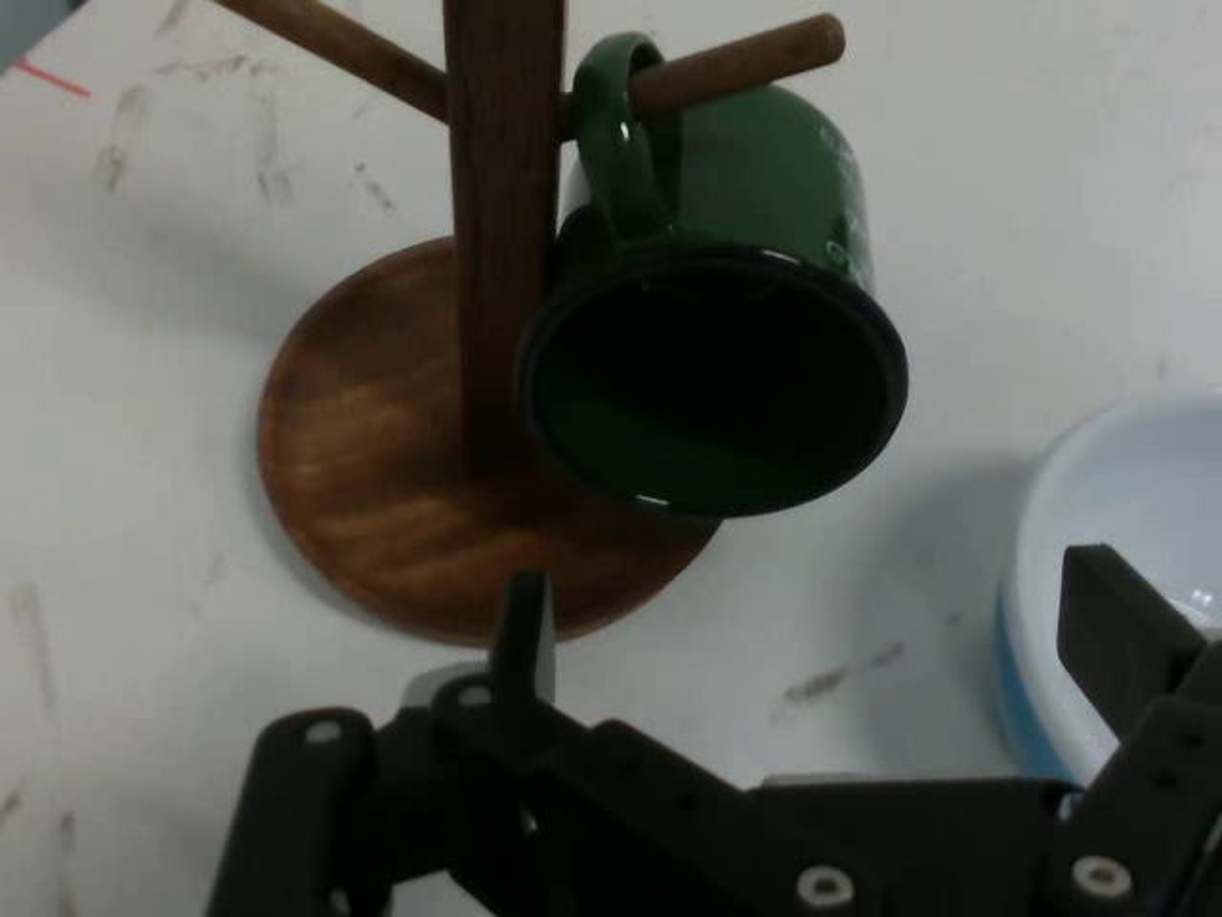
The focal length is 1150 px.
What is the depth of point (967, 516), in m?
0.370
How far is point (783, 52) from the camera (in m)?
0.234
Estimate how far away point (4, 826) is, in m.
0.289
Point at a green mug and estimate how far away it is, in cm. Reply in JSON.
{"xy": [715, 367], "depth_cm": 32.3}
